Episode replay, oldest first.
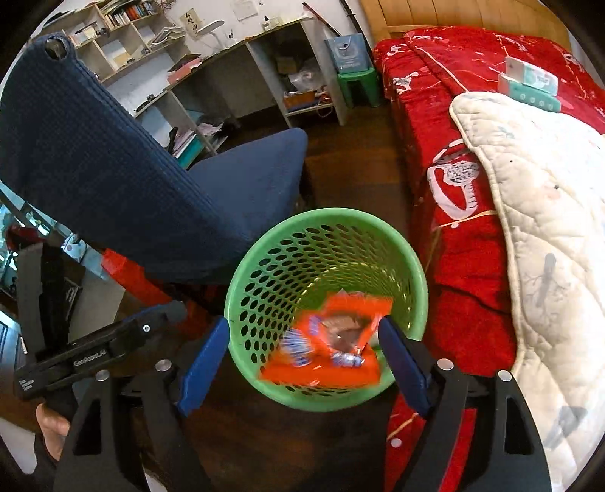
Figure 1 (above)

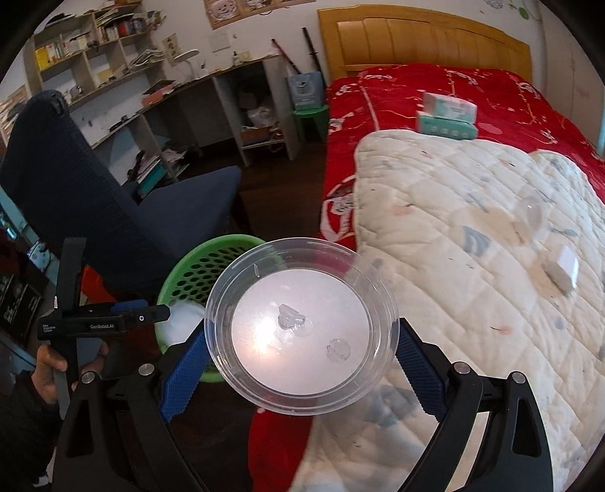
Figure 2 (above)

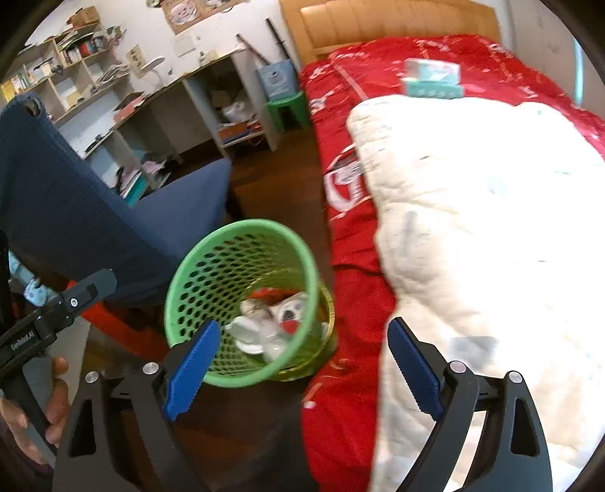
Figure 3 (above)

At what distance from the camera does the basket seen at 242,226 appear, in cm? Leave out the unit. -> 39.1
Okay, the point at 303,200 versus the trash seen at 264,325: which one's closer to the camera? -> trash seen at 264,325
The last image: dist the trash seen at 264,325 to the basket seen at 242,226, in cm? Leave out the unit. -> 21.7
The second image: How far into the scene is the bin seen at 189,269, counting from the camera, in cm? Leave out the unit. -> 43.7
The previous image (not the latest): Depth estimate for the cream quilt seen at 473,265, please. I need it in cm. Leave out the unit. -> 19.5
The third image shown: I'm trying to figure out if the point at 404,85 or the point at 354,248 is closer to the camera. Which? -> point at 354,248
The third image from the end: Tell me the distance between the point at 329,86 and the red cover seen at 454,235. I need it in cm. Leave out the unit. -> 131.0
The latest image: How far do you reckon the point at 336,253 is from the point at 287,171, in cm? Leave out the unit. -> 108.7
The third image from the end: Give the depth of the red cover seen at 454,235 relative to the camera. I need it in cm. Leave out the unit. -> 24.9
